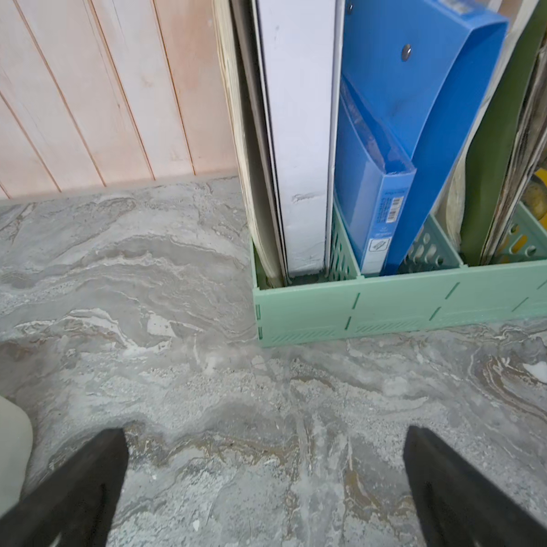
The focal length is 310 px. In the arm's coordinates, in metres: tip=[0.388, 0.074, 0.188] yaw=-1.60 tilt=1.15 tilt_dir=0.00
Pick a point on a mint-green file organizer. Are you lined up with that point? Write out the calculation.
Mint-green file organizer: pixel (545, 276)
Spot straight below the gripper: (283, 499)
Offset right in the image ≈ 0.216 m
Offset up in the image ≈ 0.134 m
Image right, in the arm's axes = (cos(yaw), sin(yaw)) = (cos(-1.60), sin(-1.60)) = (-0.029, -1.000)
Image up, in the arm's axes = (-sin(yaw), cos(yaw)) = (1.000, -0.029)
Move = offset right · image right + offset up · image up = 0.216 · (-0.029, -1.000) + 0.134 · (1.000, -0.029) = (0.128, -0.220) m
Goal = tip + move = (0.388, 0.074) + (0.128, -0.220) = (0.516, -0.146) m
Length of the move = √(0.128² + (-0.220)²) = 0.255 m
Lined up (within 0.02 m)? 0.255 ≥ 0.02, so no
